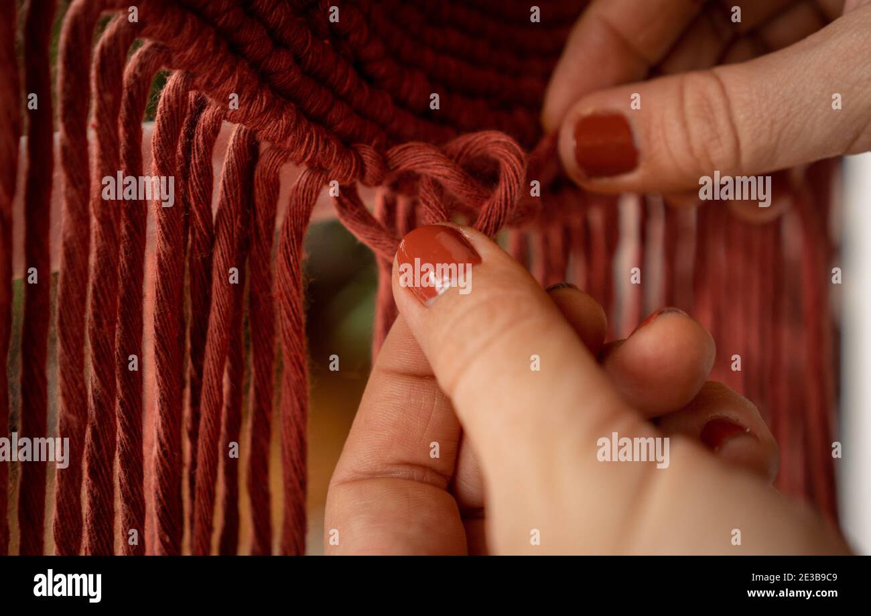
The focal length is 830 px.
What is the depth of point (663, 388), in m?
0.130
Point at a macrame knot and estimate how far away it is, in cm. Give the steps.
Location: (462, 176)
Edge pixels: (388, 165), (520, 183)
Span in pixels = √((520 − 388)² + (183 − 165)²) = 133 px
Physical span ≈ 2.4 cm
Distance from the camera = focal length × physical span ÷ span in pixels = 830 × 2.4 ÷ 133 = 15.0 cm
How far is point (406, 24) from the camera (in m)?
0.163
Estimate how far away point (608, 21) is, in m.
0.184
